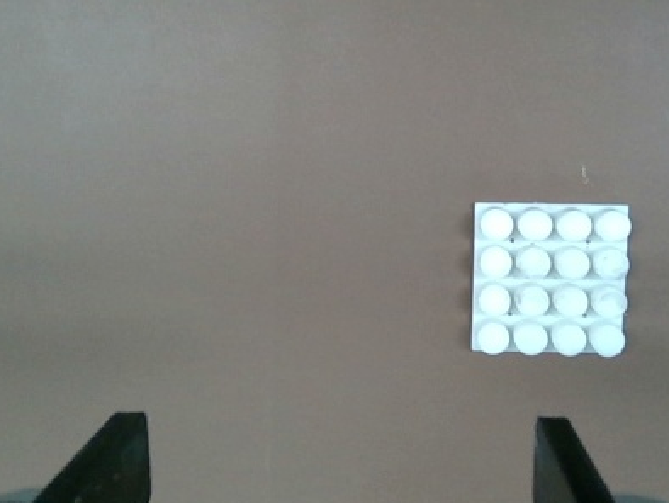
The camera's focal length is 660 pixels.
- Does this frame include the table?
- Yes.
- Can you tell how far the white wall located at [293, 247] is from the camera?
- I don't see any white wall in this image.
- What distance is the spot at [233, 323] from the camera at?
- 59.2 cm.
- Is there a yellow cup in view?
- No.
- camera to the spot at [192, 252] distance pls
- 58.6 cm.
